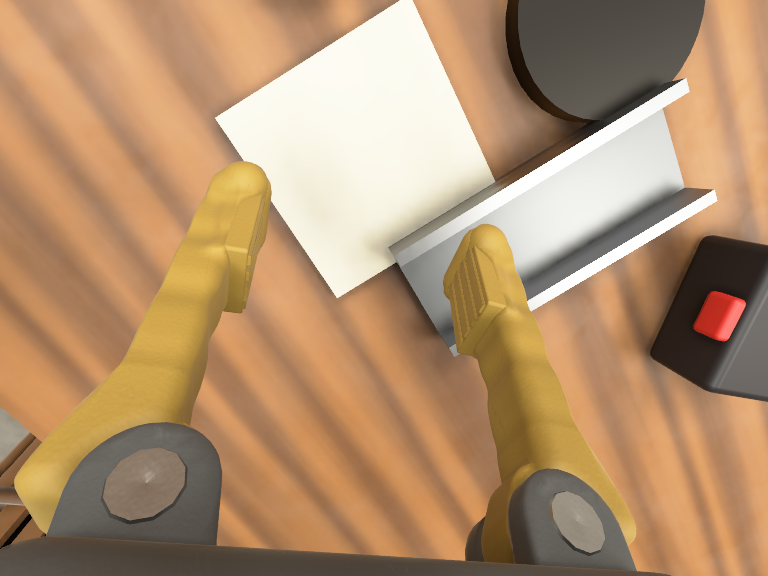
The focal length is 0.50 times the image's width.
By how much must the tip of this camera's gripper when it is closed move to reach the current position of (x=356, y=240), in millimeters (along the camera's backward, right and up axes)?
(-85, -9, 8)

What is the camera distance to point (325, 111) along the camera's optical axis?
19.8cm

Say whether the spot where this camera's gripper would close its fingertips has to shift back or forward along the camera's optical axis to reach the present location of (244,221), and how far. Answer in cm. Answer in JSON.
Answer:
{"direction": "back", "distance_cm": 3.3}

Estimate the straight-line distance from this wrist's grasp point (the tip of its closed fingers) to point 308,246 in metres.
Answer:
0.090

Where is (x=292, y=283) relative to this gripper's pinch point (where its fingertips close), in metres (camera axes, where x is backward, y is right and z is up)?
(-0.094, -0.046, -0.015)

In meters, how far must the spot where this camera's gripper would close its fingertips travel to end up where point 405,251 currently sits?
0.072

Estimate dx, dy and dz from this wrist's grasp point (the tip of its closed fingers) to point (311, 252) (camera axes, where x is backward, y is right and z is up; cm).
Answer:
(-8.4, -3.4, 0.2)

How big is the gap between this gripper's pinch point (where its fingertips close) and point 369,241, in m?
0.087

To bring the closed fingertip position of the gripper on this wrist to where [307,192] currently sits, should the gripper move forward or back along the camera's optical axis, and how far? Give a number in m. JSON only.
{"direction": "forward", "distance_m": 0.074}

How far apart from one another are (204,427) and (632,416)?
0.301 metres

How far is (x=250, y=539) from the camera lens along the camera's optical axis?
10.97 inches

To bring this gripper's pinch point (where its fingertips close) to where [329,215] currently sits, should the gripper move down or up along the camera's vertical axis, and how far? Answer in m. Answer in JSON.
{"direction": "up", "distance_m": 0.021}

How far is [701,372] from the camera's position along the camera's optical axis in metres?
0.238

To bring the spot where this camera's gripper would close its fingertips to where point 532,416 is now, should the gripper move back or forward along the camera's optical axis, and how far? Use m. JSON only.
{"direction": "back", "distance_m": 0.051}

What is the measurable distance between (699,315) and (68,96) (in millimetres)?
358

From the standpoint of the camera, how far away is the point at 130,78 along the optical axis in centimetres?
18.7

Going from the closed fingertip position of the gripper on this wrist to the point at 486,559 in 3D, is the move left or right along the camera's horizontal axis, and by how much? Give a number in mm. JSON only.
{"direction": "right", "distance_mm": 25}

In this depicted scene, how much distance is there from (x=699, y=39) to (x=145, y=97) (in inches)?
11.59

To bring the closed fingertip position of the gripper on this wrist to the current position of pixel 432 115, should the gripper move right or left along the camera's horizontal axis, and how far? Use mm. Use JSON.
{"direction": "right", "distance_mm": 31}

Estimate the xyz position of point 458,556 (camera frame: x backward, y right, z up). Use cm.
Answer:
(-31.3, 5.9, -21.2)
